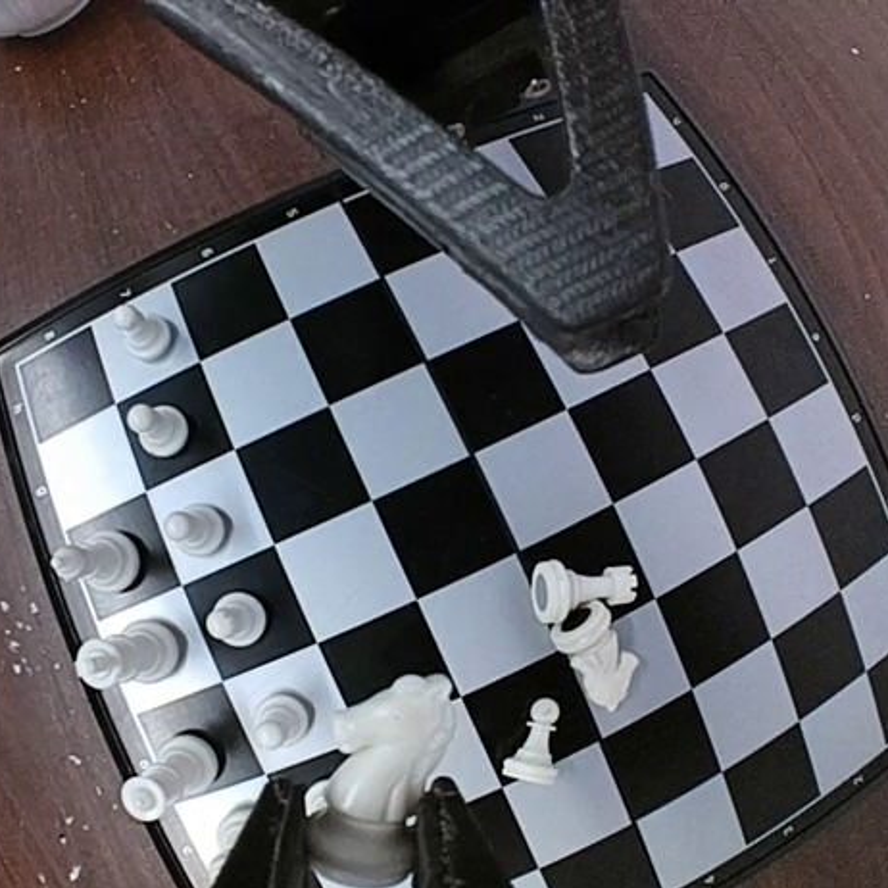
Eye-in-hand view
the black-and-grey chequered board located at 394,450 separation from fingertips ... 0.116 meters
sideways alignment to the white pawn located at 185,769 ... Left 0.050 meters
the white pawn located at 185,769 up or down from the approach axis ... Down
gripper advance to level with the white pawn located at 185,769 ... 0.056 meters
